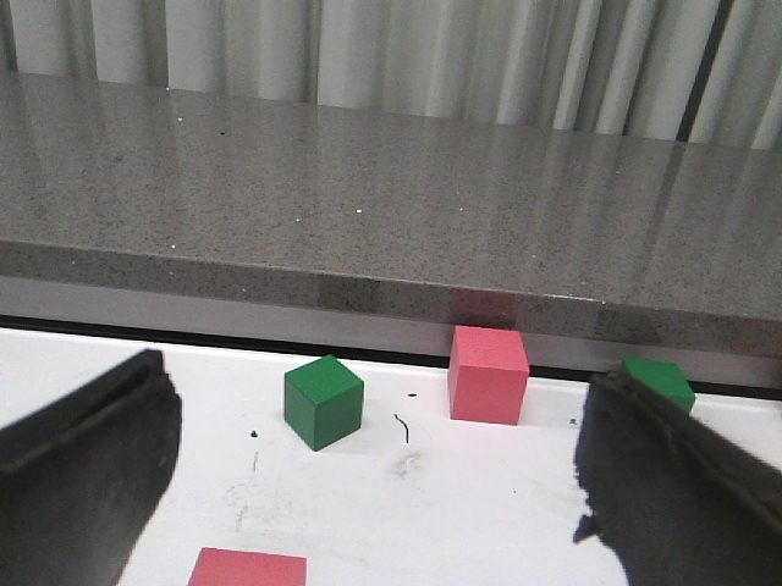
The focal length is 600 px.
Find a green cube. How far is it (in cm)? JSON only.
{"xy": [324, 393], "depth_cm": 47.0}
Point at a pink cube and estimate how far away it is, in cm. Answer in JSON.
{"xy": [490, 366], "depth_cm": 50.1}
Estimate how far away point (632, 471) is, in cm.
8.8
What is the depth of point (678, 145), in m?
1.076
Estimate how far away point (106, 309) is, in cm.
58.3
